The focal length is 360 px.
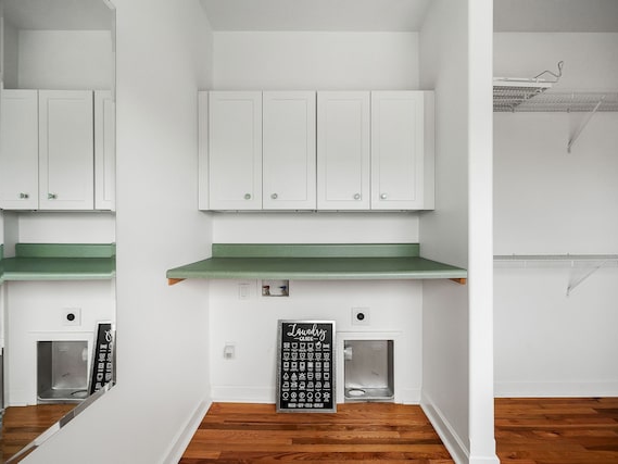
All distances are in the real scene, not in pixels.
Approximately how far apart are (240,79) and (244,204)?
0.95m

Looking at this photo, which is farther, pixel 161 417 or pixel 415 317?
pixel 415 317

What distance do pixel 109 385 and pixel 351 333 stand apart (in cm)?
162

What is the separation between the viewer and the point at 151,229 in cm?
157

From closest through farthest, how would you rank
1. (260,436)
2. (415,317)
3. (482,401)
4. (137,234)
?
(137,234), (482,401), (260,436), (415,317)

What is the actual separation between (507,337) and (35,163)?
2.81m

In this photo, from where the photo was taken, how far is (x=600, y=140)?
2537 mm

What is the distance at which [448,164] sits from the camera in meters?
2.00

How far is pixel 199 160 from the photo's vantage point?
2222 millimetres

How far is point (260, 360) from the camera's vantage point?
2508 mm

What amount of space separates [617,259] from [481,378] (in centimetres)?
145

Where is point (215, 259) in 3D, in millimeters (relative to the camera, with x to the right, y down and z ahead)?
(-635, 185, 2435)

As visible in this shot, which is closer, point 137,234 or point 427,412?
point 137,234

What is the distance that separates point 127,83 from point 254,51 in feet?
4.57

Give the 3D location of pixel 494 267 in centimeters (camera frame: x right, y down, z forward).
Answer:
(131, 25, 252)

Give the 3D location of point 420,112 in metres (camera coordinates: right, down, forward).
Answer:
(0.69, -0.74, 2.21)

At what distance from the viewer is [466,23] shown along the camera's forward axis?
68.1 inches

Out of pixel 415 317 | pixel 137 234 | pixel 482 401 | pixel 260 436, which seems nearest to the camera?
pixel 137 234

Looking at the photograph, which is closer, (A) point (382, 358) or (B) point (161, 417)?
(B) point (161, 417)

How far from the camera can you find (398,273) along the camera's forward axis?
5.82ft

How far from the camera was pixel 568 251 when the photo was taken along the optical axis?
8.30 ft

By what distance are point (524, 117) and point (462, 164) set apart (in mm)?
1125

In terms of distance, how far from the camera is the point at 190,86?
2.09 meters
